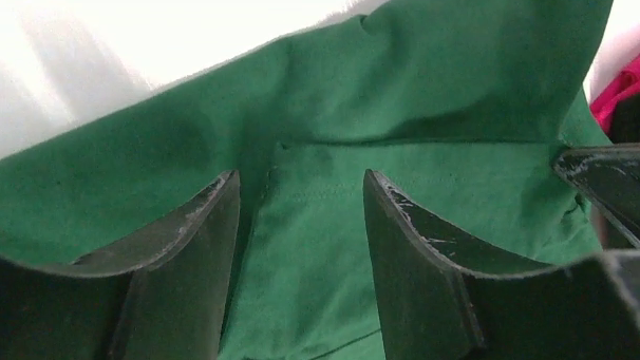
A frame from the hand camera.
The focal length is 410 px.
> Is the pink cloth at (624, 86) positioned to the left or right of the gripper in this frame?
right
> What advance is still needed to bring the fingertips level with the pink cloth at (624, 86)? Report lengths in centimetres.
11.9 cm
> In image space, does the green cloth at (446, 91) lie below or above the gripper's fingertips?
above
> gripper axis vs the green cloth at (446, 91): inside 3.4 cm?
no
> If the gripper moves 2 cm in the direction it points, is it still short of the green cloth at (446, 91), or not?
yes
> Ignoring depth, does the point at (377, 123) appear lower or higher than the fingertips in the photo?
higher
